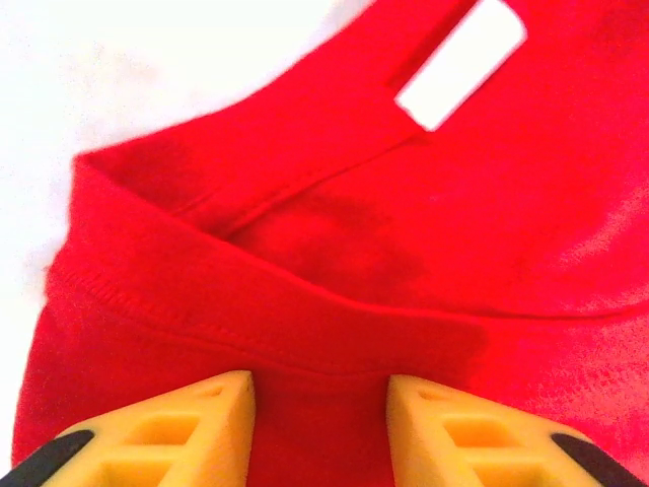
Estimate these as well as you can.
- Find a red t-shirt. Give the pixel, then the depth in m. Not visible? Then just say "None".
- (436, 245), 0.091 metres
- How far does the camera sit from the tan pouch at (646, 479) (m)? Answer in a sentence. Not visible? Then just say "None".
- None
